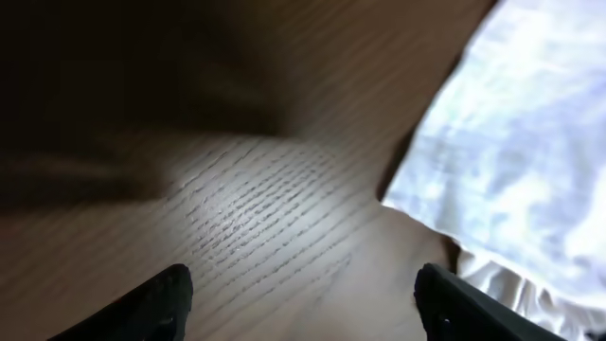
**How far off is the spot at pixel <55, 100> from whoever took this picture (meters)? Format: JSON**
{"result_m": 0.097}

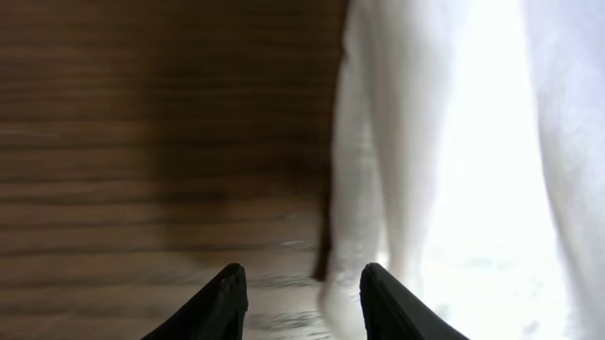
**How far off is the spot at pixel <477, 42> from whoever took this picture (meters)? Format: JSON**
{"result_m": 0.128}

